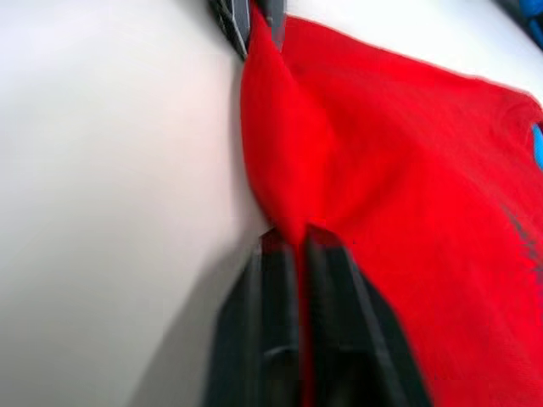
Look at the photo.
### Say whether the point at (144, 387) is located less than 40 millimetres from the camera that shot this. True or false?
false

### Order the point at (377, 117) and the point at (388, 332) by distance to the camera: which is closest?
the point at (388, 332)

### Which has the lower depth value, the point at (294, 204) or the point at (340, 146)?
the point at (294, 204)

